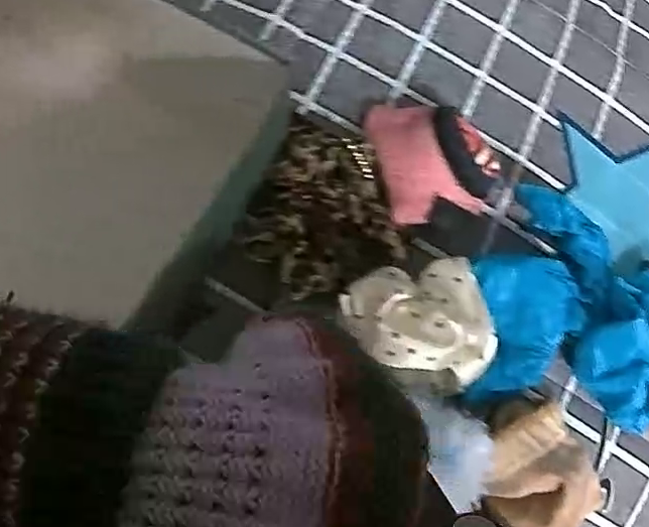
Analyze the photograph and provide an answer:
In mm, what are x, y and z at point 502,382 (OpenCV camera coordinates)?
(92, 59, 304)

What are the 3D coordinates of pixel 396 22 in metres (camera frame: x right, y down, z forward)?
(0.051, -0.147, 0.368)

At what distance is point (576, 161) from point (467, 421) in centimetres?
19.0

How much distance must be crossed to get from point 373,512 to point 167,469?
0.090 feet

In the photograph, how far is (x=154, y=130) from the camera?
12.94 inches

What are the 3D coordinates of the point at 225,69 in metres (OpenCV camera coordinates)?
(-0.045, -0.092, 0.283)

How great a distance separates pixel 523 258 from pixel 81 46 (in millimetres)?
272

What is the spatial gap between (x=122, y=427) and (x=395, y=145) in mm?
265

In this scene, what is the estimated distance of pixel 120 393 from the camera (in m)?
0.077

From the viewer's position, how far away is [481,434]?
25.9 cm

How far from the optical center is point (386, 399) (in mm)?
89

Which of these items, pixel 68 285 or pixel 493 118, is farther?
pixel 493 118

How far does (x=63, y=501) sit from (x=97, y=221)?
266 millimetres

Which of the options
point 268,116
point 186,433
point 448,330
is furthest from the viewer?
point 448,330

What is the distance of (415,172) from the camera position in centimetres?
31.3

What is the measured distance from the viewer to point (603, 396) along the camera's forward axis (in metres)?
0.312

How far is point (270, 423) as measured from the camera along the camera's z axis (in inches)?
3.19

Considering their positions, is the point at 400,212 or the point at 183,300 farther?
the point at 400,212

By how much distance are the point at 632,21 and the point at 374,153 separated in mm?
248

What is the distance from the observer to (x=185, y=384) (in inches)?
3.21

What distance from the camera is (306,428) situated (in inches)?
3.20

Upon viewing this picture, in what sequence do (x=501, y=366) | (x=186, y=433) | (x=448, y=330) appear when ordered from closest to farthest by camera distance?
(x=186, y=433) → (x=448, y=330) → (x=501, y=366)
